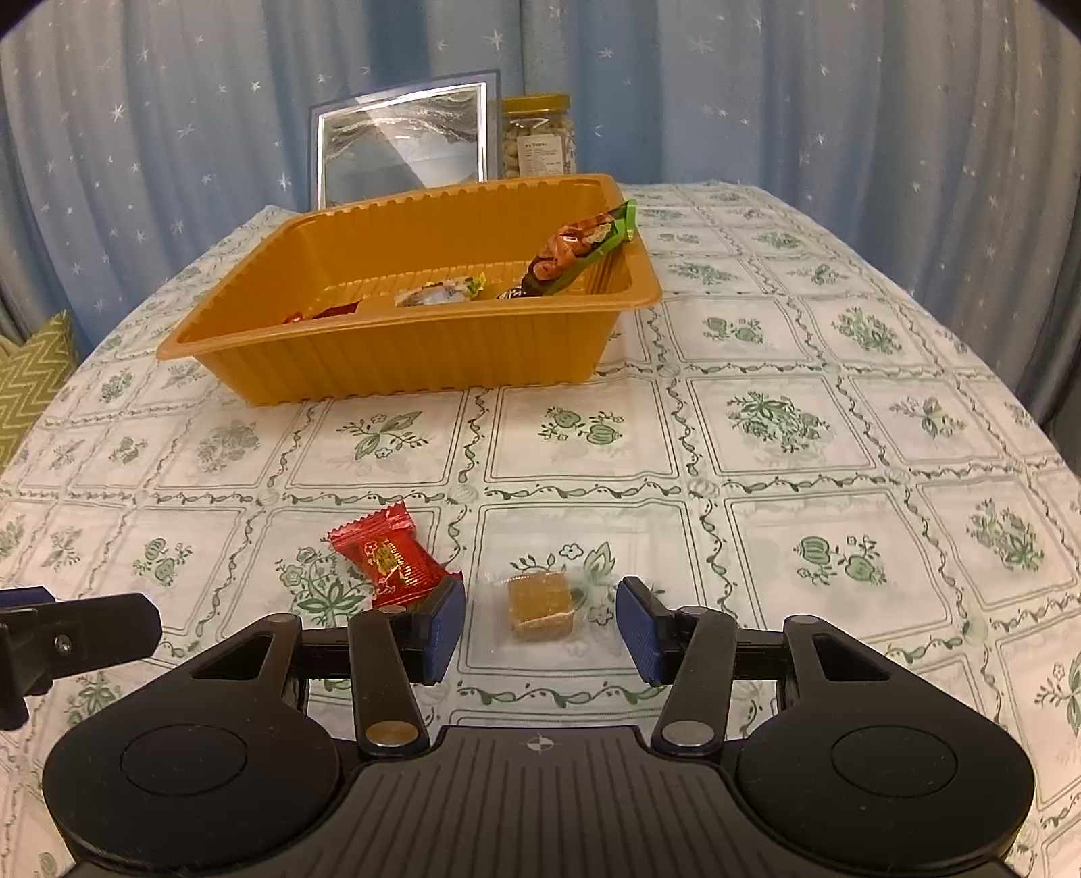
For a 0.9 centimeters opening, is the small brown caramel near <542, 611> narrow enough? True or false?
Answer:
False.
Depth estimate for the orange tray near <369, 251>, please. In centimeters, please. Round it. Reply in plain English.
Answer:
From where the picture was taken, the orange tray near <369, 251> is about 37 centimeters away.
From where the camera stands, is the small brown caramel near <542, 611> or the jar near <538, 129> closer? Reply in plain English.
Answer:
In this photo, of the small brown caramel near <542, 611> and the jar near <538, 129>, the one closer to the camera is the small brown caramel.
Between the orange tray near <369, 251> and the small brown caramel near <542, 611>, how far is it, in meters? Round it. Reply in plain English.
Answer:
The orange tray near <369, 251> lies at a distance from the small brown caramel near <542, 611> of about 0.34 meters.
